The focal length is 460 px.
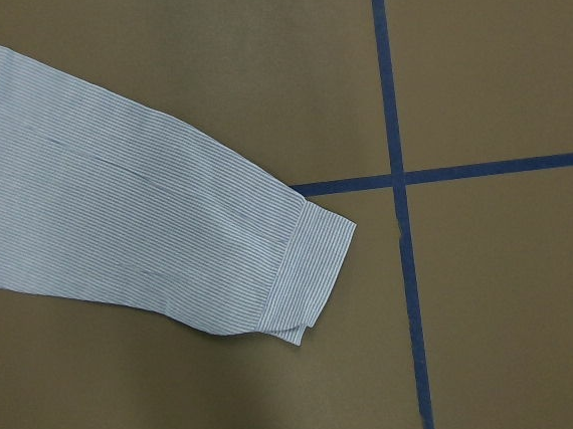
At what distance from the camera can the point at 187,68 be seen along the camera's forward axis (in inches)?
14.12

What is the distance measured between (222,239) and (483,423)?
9.67 inches

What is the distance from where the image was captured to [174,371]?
13.90 inches

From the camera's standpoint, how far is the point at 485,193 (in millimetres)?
364

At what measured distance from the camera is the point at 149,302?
351 millimetres

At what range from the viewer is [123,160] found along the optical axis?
35.5cm

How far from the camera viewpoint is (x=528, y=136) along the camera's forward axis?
0.366m

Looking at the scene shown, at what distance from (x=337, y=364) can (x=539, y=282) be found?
17.0cm

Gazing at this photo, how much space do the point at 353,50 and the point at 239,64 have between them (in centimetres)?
8.9

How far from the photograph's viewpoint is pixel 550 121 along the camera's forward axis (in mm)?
367

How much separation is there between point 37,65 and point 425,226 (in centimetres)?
32.3

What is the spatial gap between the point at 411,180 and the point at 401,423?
0.614 feet

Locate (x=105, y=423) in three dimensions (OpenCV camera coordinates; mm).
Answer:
(-137, 159, 349)

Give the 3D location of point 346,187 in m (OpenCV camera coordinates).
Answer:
(0.046, -0.021, 0.361)

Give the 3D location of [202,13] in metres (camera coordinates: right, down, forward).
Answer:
(-0.065, -0.156, 0.360)

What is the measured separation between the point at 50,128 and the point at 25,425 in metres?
0.227

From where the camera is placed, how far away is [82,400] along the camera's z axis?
349mm

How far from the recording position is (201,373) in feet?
1.161
